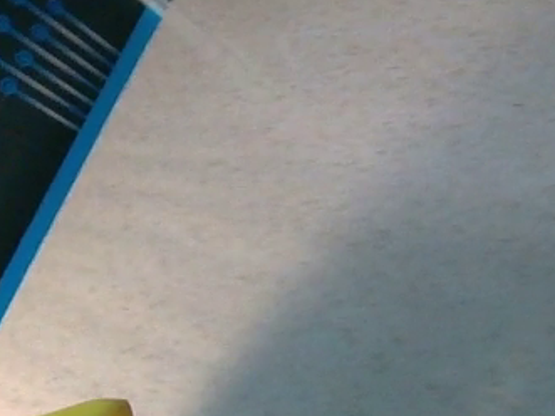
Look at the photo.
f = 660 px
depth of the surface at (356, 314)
16.7 in.
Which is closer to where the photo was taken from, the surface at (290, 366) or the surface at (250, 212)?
The surface at (290, 366).
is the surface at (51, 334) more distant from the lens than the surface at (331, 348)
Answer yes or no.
Yes.
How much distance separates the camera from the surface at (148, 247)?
23.8 in.
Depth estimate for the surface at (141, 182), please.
26.0 in.
